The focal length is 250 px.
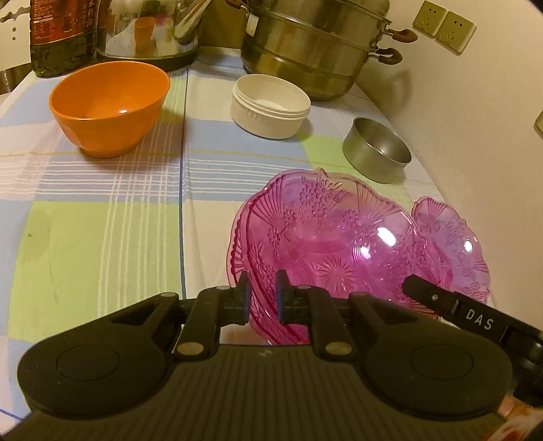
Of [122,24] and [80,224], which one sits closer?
[80,224]

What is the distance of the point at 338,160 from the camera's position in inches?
14.30

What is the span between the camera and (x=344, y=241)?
0.795 feet

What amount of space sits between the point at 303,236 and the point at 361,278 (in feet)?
0.231

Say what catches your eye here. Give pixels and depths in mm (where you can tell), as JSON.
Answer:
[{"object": "orange bowl", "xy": [109, 105], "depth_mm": 274}, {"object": "white tub", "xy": [270, 107]}, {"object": "stacked pink bowls", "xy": [326, 244], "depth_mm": 240}]

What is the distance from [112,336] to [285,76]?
0.459 m

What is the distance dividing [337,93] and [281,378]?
51.1cm

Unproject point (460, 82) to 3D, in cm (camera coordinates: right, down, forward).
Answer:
(38.6, -26.1, 33.7)

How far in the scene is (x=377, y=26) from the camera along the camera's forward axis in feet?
1.081

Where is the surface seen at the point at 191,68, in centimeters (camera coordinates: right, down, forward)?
(-14.3, -28.3, 41.9)

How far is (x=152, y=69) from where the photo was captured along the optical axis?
0.264m

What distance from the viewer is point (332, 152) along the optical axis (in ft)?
1.218

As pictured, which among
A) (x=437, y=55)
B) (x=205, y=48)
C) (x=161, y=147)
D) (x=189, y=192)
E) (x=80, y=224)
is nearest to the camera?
(x=80, y=224)

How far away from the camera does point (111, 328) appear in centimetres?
6.1

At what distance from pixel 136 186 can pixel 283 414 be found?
258 millimetres

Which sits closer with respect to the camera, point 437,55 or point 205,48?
point 437,55

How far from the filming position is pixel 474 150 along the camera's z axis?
0.337 metres

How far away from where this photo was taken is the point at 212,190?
0.268 m
